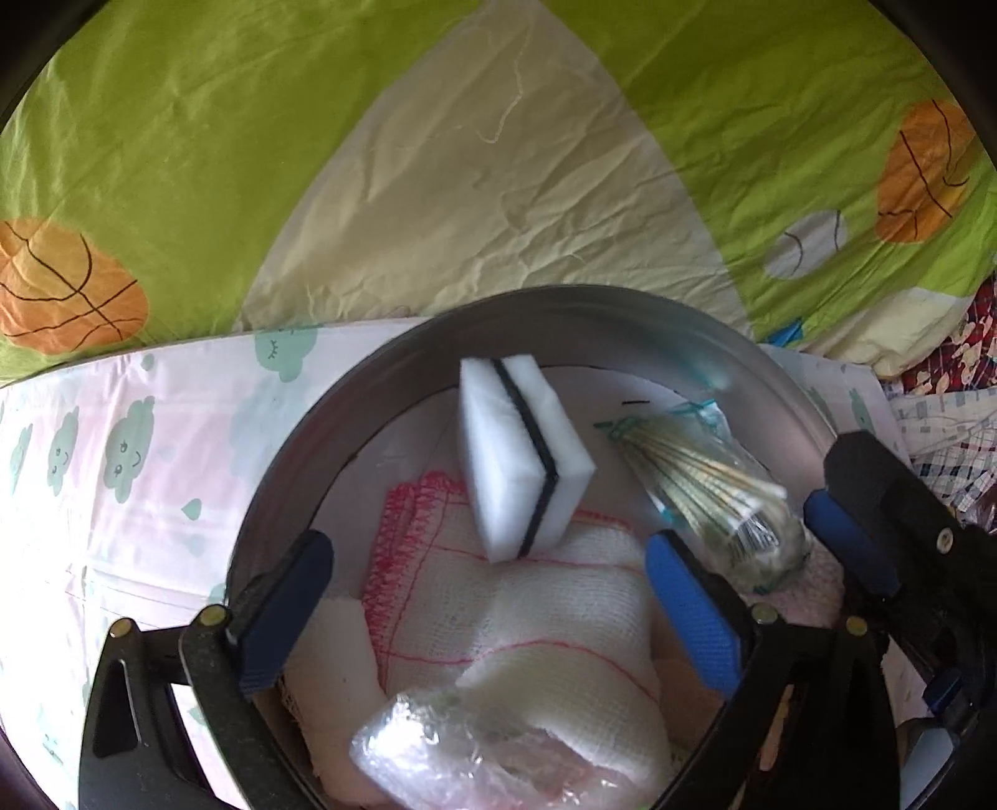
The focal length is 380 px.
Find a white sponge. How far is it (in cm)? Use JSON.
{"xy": [528, 465], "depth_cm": 10.2}
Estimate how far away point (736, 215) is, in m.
0.153
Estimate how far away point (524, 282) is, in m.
0.206
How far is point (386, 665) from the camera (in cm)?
11.4
